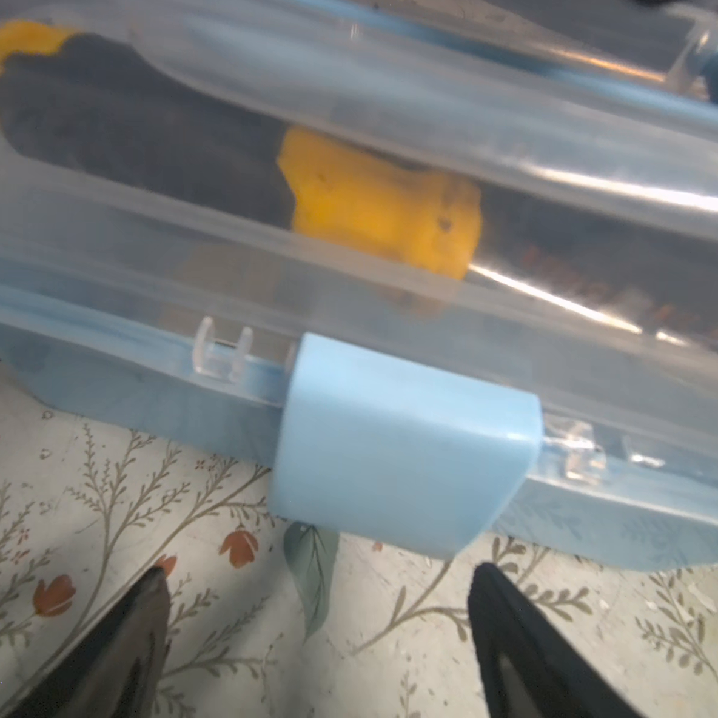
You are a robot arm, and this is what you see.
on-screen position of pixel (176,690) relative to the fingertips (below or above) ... Below.
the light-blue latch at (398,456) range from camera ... 78 mm.
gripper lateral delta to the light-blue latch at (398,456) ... Right by 16 mm.
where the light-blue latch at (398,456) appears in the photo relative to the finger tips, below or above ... Above.
